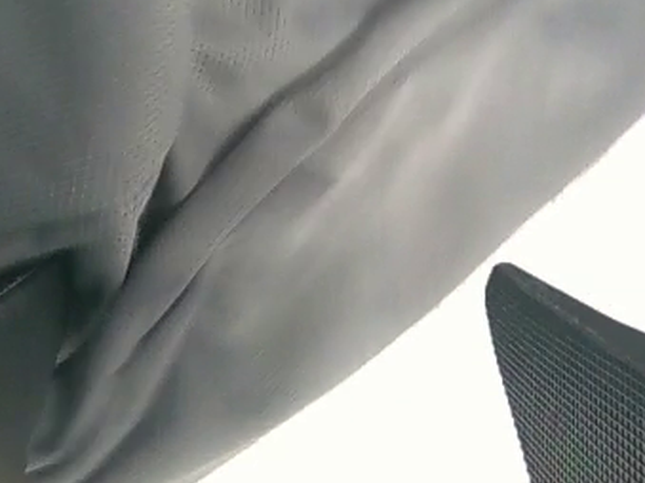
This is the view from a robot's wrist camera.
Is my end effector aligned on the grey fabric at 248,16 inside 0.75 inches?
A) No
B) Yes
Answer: A) No
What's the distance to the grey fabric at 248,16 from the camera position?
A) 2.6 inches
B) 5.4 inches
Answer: B) 5.4 inches
